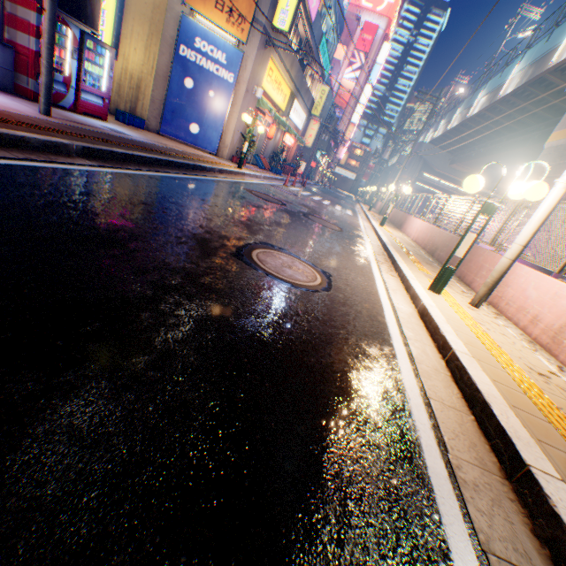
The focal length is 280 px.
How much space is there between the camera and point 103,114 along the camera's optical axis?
9.10m

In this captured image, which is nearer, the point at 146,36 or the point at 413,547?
the point at 413,547

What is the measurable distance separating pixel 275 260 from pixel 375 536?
10.5 ft

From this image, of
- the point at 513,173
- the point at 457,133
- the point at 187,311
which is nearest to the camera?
the point at 187,311

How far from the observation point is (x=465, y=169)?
106 feet

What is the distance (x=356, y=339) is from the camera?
9.31 ft

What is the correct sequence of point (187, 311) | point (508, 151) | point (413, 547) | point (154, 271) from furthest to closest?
point (508, 151) → point (154, 271) → point (187, 311) → point (413, 547)

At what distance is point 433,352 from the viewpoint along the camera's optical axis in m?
3.22

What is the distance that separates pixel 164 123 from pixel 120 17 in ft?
12.4

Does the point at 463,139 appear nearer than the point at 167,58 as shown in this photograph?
No

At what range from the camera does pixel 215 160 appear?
479 inches

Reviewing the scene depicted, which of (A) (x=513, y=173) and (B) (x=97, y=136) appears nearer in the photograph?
(B) (x=97, y=136)

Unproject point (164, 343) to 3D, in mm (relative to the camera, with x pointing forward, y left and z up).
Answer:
(1783, 750, -382)

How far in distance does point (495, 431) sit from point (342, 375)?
115 centimetres

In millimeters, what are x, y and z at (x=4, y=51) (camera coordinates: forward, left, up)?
(6609, 6496, 5401)

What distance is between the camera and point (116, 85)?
11.9 m

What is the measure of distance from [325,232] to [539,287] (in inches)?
183

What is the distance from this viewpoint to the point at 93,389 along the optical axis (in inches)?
52.9

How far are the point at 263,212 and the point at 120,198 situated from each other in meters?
3.53

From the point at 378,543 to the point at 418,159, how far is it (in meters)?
41.5

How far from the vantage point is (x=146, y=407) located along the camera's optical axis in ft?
4.48

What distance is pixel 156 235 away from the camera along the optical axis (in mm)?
3229

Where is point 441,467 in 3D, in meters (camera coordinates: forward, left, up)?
(1.74, -0.98, -1.14)
